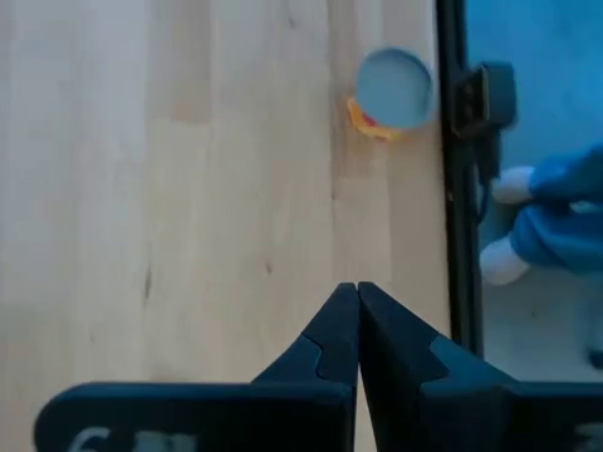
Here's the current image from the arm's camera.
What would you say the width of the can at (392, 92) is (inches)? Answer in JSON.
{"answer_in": 2.5}
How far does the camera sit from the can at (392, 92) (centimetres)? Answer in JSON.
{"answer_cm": 31.0}
